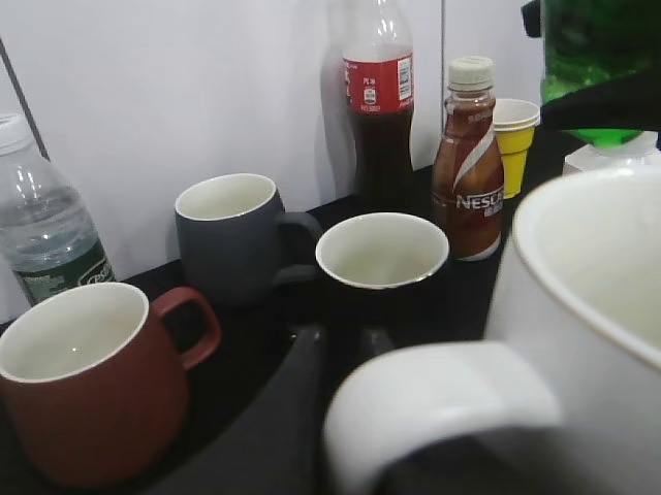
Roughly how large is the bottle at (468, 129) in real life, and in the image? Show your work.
Real size ≈ 15.6 cm
Edges: (468, 57), (468, 260)
Size in the image = 260 − 57 = 203 px
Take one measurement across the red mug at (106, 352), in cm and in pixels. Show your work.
Real size ≈ 10.5 cm
Edges: (80, 286), (151, 462)
Size in the image = √((151 − 80)² + (462 − 286)²) = 190 px
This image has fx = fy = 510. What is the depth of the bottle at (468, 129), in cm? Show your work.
Depth = focal length × real size ÷ size in the image = 510 × 15.6 ÷ 203 = 39.2 cm
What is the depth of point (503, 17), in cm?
55.2
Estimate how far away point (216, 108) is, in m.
0.42
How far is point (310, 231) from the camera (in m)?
0.37
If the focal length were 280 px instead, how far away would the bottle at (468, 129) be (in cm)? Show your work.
Depth = focal length × real size ÷ size in the image = 280 × 15.6 ÷ 203 = 21.5 cm
